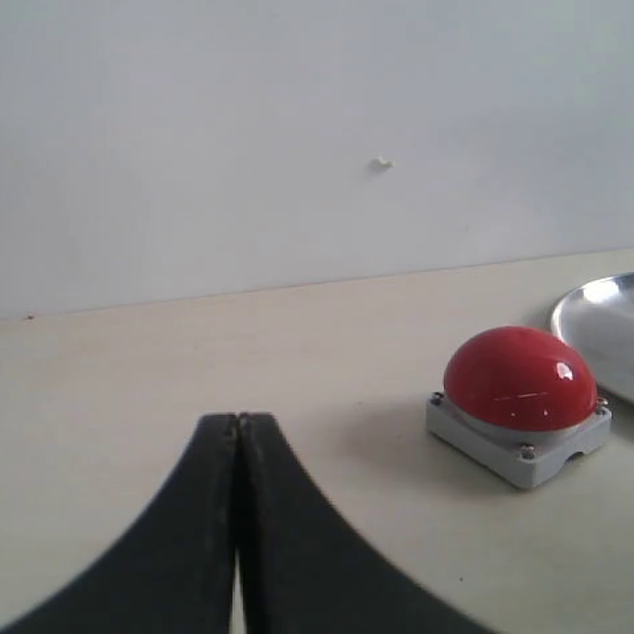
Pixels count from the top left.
Is the gripper to the left of the red button in the image? True or false?
Answer: True
What's the remaining forward stroke to the red button (m)? Round it. Answer in a sentence.
Answer: To be level with the red button, the gripper must still advance 0.26 m.
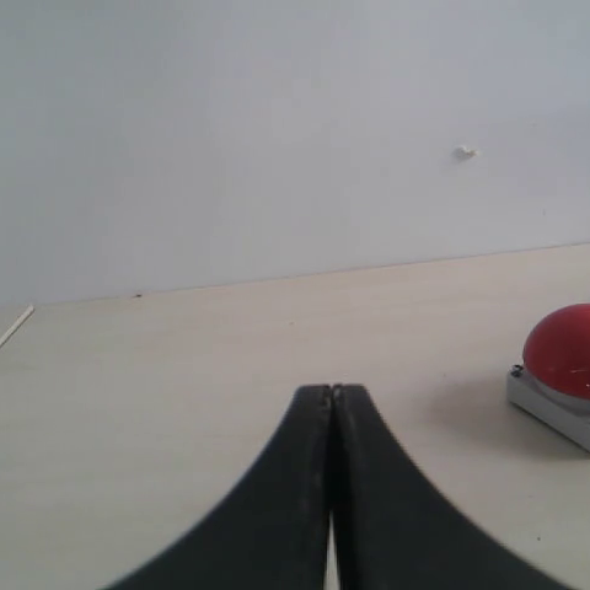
Is the gripper to the left of the red button in the image? True or false?
Answer: True
What's the remaining forward stroke to the red button (m)? Round it. Answer in a sentence.
Answer: To be level with the red button, the gripper must still advance 0.26 m.
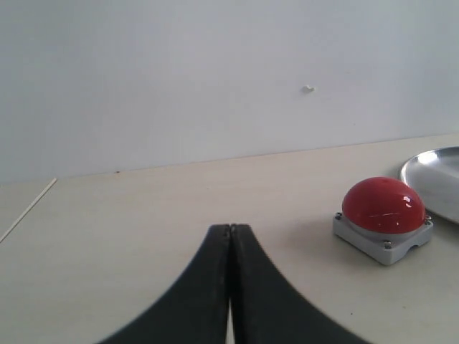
Is the gripper to the left of the red button in the image? True or false?
Answer: True
What's the remaining forward stroke to the red button (m)? Round it. Answer in a sentence.
Answer: To be level with the red button, the gripper must still advance 0.26 m.
